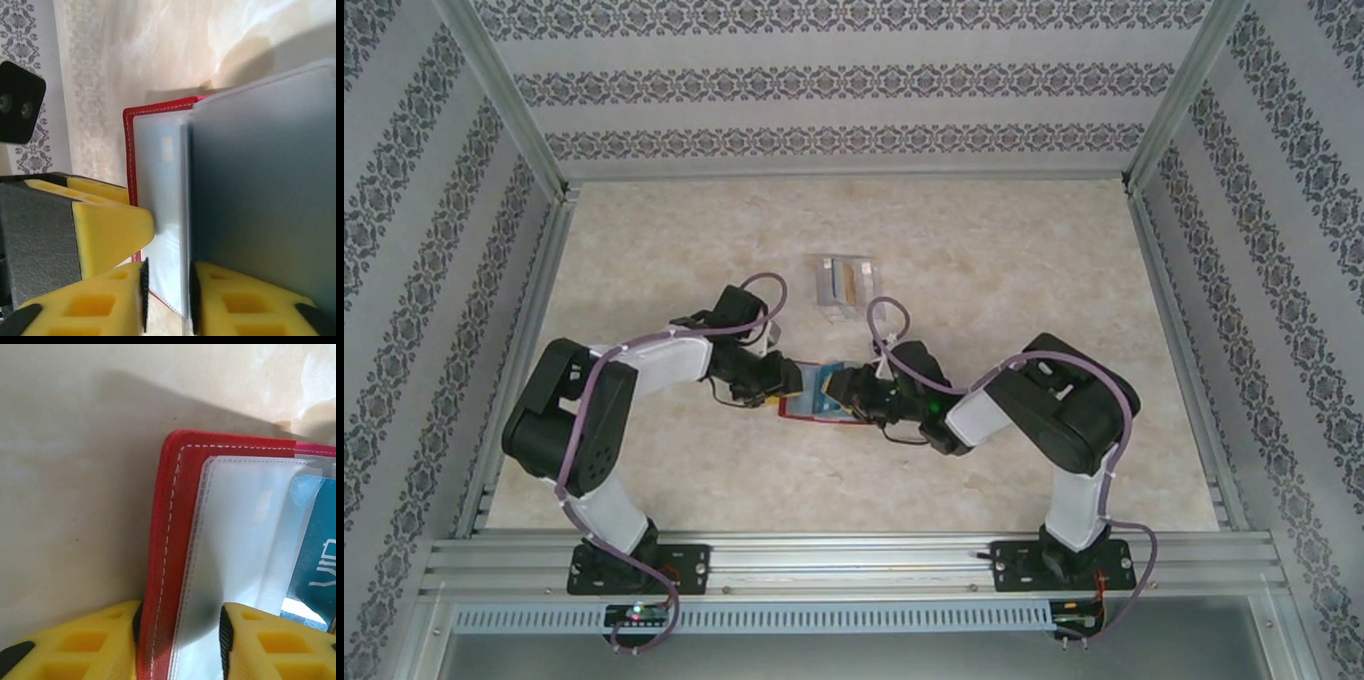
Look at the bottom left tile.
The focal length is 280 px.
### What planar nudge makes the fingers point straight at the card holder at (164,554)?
0.005 metres to the left, then 0.030 metres up.

